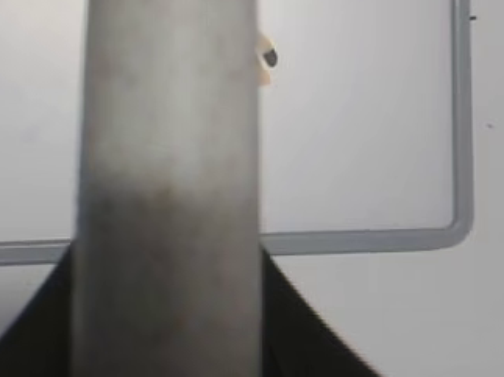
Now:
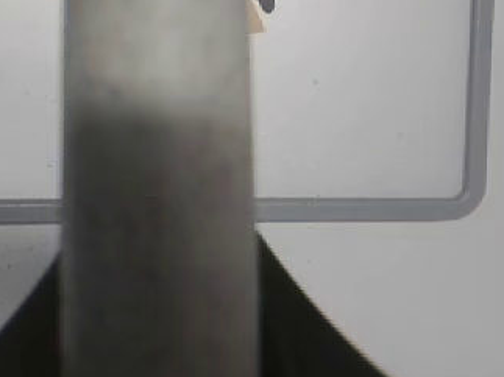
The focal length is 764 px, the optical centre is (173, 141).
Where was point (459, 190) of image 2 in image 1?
[451, 220]
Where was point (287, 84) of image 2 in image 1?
[292, 129]
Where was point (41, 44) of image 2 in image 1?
[72, 100]
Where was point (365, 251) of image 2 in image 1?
[369, 279]
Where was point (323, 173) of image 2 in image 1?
[328, 208]
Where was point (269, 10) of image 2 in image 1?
[272, 64]
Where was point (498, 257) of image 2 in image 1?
[489, 281]
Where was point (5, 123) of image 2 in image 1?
[41, 171]
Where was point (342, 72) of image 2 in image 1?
[340, 117]
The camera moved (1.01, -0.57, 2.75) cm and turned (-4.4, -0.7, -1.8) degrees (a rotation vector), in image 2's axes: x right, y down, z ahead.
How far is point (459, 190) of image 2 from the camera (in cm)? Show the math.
Same point in image 1: (451, 220)
Lens distortion: small
Without the rotation = (451, 220) rotated by (4.4, 0.7, 1.8) degrees = (458, 170)
Parallax in y = 170 - 190 = -20 px
Pixels from centre = 170 - 141 = 29 px
Depth = (focal length * move down - pixels from centre * move ahead) / parallax = (764 * (-0.57) - 29 * 2.75) / (-20) = (-435.48 - 79.75) / (-20) = -515.23 / (-20) = 25.8 cm
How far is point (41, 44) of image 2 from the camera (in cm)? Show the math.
Same point in image 1: (72, 100)
Lens distortion: small
Without the rotation = (72, 100) rotated by (4.4, 0.7, 1.8) degrees = (83, 38)
Parallax in x = 83 - 41 = 42 px
Pixels from centre = 83 - 173 = -90 px
Depth = (focal length * move right - pixels from centre * move ahead) / parallax = (764 * 1.01 - (-90) * 2.75) / 42 = (771.64 - (-247.5)) / 42 = 1019.14 / 42 = 24.3 cm
